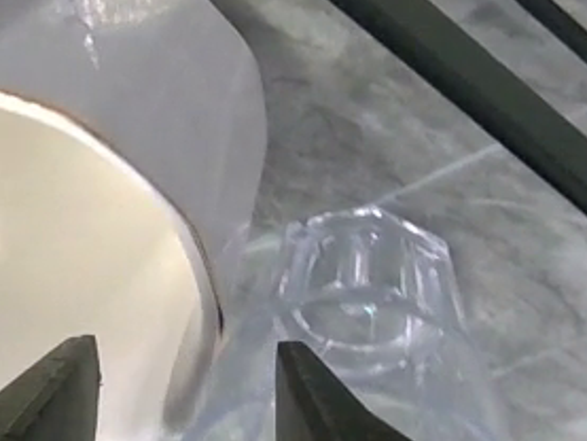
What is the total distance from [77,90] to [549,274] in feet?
0.58

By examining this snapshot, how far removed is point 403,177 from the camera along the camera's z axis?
0.824 feet

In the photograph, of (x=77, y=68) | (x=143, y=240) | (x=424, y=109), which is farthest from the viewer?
(x=424, y=109)

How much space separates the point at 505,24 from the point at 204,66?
0.09 meters

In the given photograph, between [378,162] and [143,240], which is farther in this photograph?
[378,162]

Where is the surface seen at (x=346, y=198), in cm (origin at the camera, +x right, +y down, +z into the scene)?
(1.6, -0.7, 25.7)

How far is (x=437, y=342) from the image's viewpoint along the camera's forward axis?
0.28m

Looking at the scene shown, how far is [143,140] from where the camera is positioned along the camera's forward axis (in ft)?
0.43

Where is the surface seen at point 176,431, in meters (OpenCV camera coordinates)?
(-0.022, 0.040, 0.155)

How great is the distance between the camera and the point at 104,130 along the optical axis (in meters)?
0.13

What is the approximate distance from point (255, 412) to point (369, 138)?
0.12m

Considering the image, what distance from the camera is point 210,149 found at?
0.503ft

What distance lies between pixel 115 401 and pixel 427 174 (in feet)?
0.41

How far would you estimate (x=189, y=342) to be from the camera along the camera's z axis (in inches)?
5.75

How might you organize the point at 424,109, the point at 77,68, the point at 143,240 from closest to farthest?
the point at 77,68
the point at 143,240
the point at 424,109

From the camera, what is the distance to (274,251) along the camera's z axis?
0.27 meters

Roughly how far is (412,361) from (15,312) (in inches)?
5.85

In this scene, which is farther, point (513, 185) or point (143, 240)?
point (513, 185)

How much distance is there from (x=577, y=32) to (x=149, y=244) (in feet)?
0.41

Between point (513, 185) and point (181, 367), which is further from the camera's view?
point (513, 185)

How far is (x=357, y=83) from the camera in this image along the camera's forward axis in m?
0.24

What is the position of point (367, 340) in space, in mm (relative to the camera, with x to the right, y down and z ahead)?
(24, 40, 280)

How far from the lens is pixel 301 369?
123 mm
